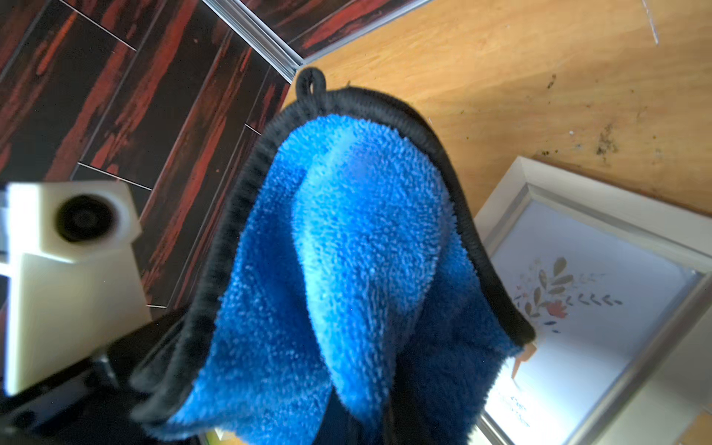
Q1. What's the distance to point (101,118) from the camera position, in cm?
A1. 46.5 cm.

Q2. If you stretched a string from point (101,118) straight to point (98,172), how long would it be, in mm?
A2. 96 mm.

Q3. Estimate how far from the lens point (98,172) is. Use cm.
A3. 47.5 cm.

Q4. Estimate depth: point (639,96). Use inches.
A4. 7.2 in.

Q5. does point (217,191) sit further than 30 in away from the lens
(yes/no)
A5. No.

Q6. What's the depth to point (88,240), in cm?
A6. 10.2 cm.

